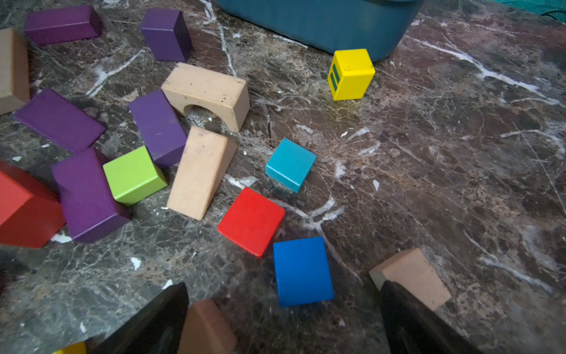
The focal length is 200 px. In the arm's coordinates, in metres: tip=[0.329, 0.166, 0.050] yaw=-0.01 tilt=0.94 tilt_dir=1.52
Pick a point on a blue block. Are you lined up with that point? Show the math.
Blue block: at (301, 272)
Going straight down, the gripper lands at: (280, 295)
Gap right in the image ≈ 0.011 m
Gap up in the image ≈ 0.011 m
Image right, in the arm's axes = (cos(yaw), sin(yaw)) = (cos(-0.01), sin(-0.01)) = (1.000, -0.010)
Image up, in the arm's axes = (-sin(yaw), cos(yaw)) = (0.010, 1.000)
Move = gap right × image right + gap up × image up = 0.011 × (1.000, -0.010) + 0.011 × (0.010, 1.000) = (0.011, 0.011) m
New position = tip + move = (0.329, 0.166) + (0.011, 0.011) = (0.340, 0.177) m
Length of the move = √(0.011² + 0.011²) = 0.016 m
Lined up (within 0.02 m)? 0.016 < 0.02, so yes
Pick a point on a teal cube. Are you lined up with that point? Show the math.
Teal cube: at (291, 164)
Going straight down, the gripper lands at: (280, 295)
Gap right in the image ≈ 0.007 m
Gap up in the image ≈ 0.080 m
Image right, in the arm's axes = (cos(yaw), sin(yaw)) = (cos(-0.01), sin(-0.01)) = (1.000, -0.010)
Image up, in the arm's axes = (-sin(yaw), cos(yaw)) = (0.010, 1.000)
Move = gap right × image right + gap up × image up = 0.007 × (1.000, -0.010) + 0.080 × (0.010, 1.000) = (0.008, 0.080) m
New position = tip + move = (0.329, 0.166) + (0.008, 0.080) = (0.337, 0.246) m
Length of the move = √(0.008² + 0.080²) = 0.080 m
Lined up (within 0.02 m)? 0.080 ≥ 0.02, so no
